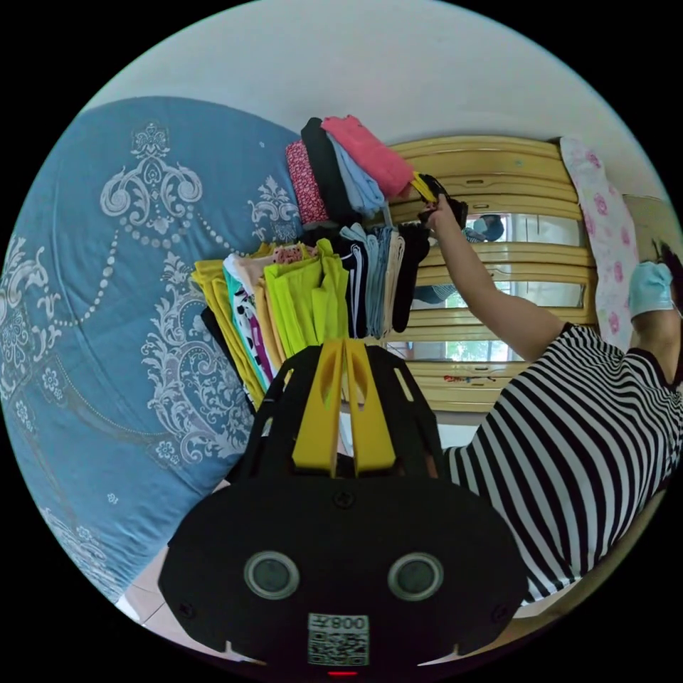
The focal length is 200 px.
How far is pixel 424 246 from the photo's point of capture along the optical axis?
26.45 inches

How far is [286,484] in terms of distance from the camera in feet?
0.163

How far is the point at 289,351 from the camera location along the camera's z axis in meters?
0.338

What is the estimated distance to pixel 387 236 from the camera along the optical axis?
564mm

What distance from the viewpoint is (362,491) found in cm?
4.9

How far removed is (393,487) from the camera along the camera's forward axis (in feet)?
0.162

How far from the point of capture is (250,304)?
12.79 inches

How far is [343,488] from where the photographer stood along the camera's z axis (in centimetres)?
4.9
